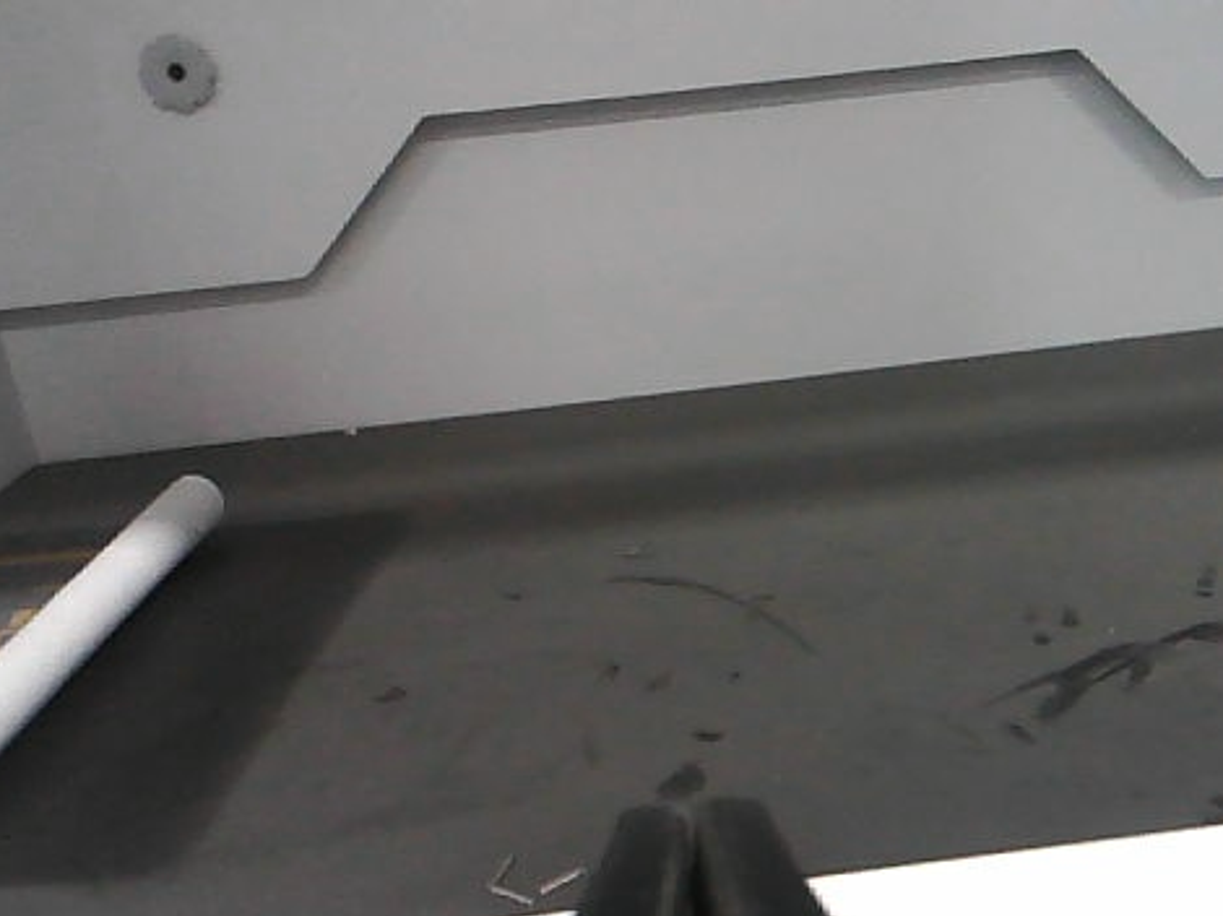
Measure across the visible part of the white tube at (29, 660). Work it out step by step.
Physical span ~ 3.0 cm
Endpoints: (8, 641), (58, 687)
Span in pixels = sqrt((58 - 8)**2 + (687 - 641)**2) = 68 px
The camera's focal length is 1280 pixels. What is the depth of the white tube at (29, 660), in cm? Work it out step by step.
Depth = focal length * physical span / span in pixels = 1280 * 3.0 / 68 = 56.5 cm
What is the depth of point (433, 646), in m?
0.64
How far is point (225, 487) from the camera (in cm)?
93.2
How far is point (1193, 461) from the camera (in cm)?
78.8
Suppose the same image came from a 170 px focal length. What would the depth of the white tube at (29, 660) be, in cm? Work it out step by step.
Depth = focal length * physical span / span in pixels = 170 * 3.0 / 68 = 7.5 cm
